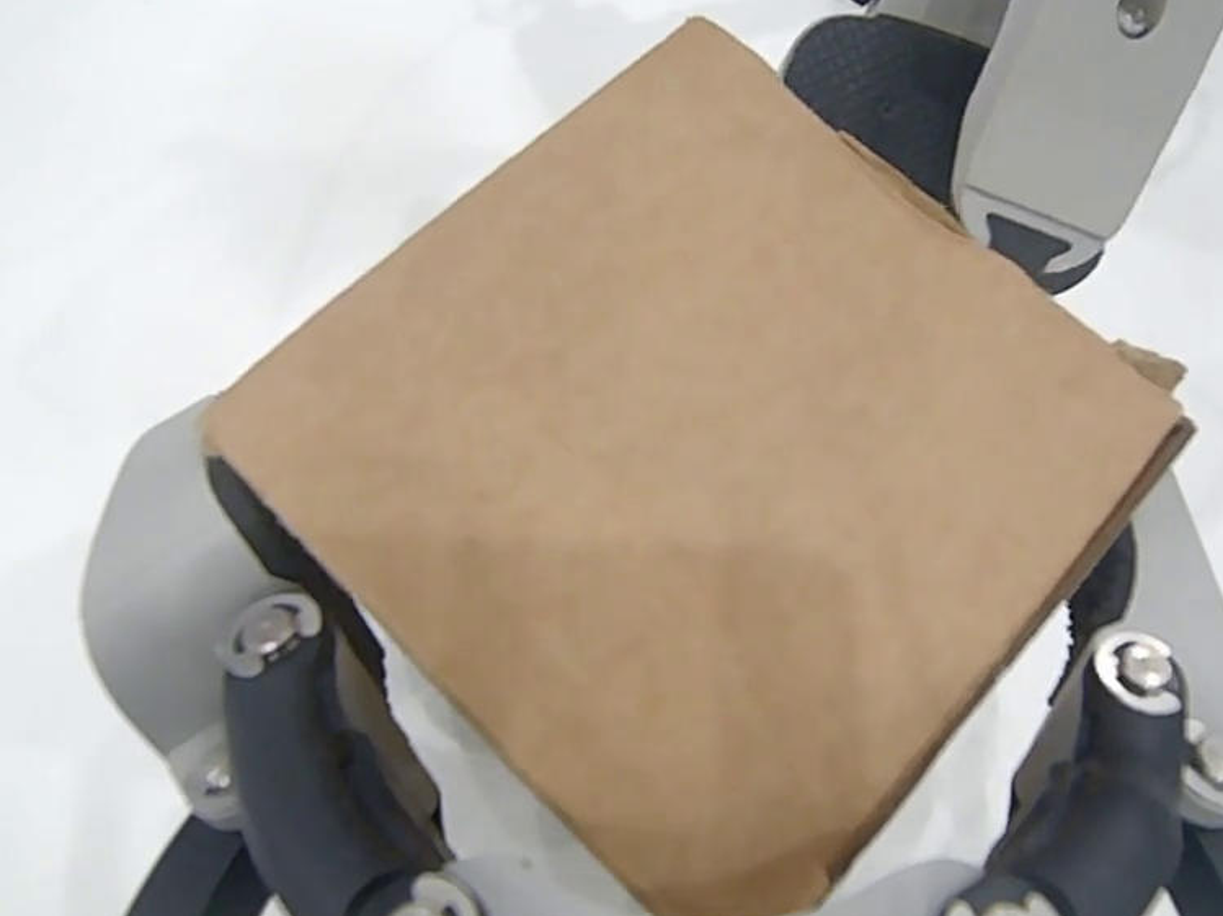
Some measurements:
Would you mind estimating how wide the brown carton is?
7.8 cm
